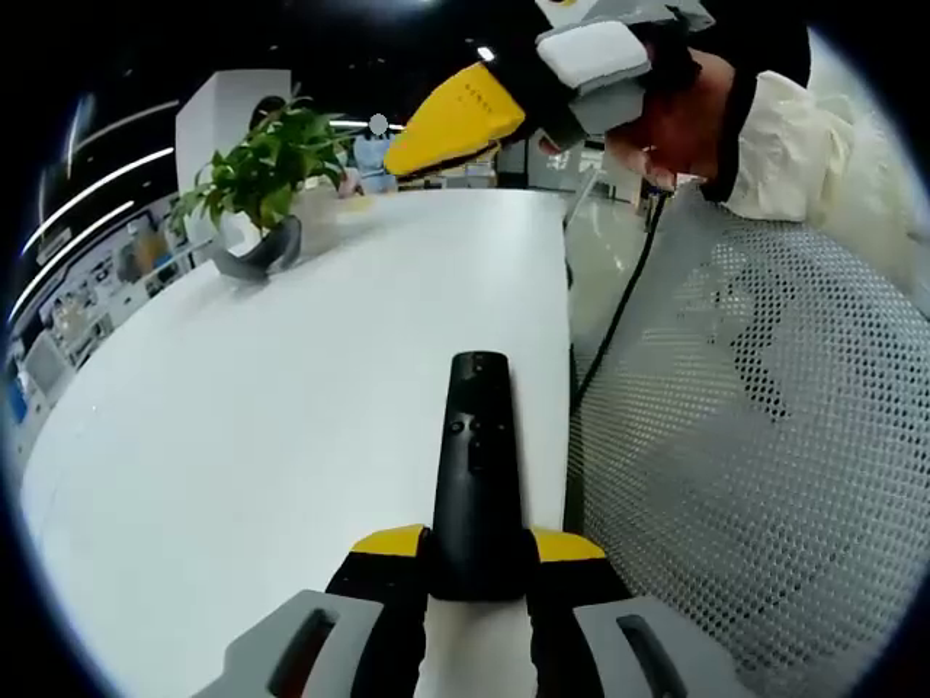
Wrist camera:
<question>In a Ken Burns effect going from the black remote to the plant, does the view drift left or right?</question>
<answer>Left.</answer>
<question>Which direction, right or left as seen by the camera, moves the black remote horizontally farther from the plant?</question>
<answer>Right.</answer>
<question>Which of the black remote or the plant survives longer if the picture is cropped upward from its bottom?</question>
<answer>The plant.</answer>
